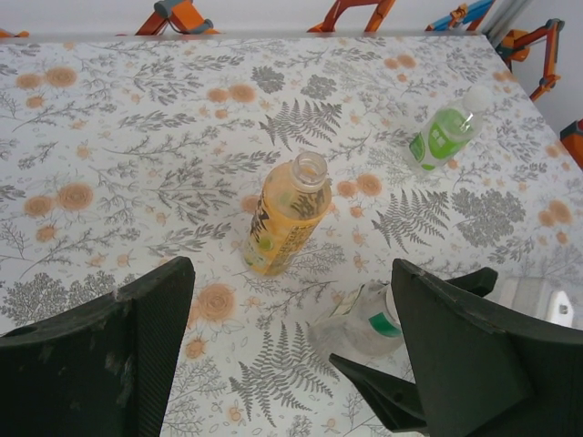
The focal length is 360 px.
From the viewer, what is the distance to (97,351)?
0.08 meters

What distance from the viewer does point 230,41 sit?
2.059 ft

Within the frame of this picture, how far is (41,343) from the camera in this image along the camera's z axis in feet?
0.21

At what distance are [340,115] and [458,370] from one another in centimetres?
56.0

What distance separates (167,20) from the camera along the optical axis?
609mm

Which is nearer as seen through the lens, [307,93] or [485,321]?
[485,321]

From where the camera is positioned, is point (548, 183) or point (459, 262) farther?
point (548, 183)

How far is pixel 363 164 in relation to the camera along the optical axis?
570 mm

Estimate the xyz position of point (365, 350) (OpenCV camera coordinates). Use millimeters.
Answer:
(70, 119, 322)

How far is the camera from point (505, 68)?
78.7 cm

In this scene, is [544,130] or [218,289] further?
[544,130]

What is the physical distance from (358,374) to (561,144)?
705mm

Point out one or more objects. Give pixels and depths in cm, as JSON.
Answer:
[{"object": "white cap", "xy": [475, 96], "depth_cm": 47.0}]

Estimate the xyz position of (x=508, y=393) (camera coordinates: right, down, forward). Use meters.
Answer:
(0.045, 0.035, 0.071)

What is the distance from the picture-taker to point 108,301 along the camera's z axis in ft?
0.32

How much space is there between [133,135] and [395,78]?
0.49 m

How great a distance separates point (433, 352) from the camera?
10.7 centimetres

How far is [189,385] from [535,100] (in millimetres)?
928
